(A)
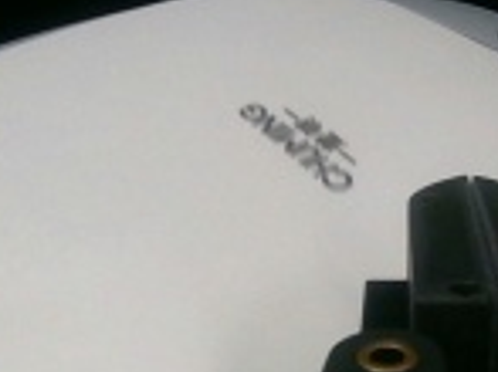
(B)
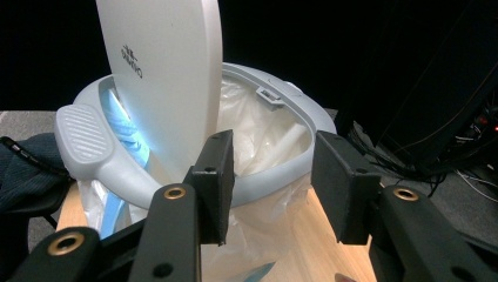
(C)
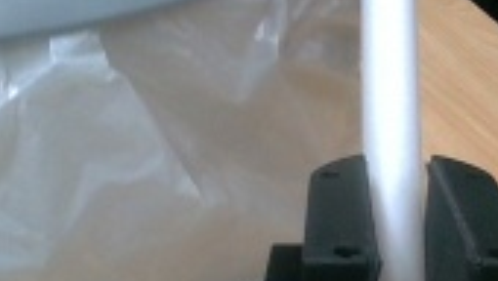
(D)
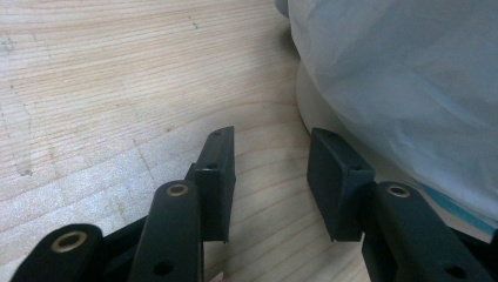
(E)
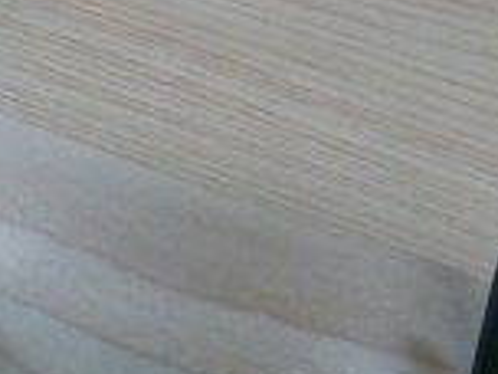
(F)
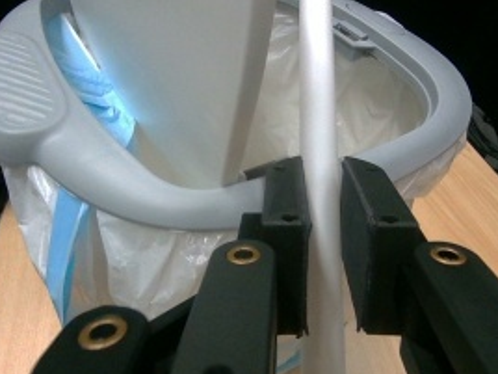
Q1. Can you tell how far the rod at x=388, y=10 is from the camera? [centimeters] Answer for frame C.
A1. Approximately 11.8 centimetres.

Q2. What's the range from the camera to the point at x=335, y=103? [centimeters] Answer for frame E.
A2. Close to 13.2 centimetres.

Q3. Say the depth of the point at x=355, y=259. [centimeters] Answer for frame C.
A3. Estimated at 7.5 centimetres.

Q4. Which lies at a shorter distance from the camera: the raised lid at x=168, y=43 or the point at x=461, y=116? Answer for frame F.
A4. Should be the raised lid at x=168, y=43.

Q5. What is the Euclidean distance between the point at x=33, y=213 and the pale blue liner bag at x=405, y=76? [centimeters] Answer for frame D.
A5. Roughly 13.4 centimetres.

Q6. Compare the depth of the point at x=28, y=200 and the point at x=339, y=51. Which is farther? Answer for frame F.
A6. The point at x=339, y=51 is deeper.

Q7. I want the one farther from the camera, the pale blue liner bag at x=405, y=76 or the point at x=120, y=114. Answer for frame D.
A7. The more distant is the point at x=120, y=114.

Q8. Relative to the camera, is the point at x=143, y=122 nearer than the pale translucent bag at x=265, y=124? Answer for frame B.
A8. yes

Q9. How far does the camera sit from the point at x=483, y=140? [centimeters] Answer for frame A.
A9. Roughly 17.1 centimetres.

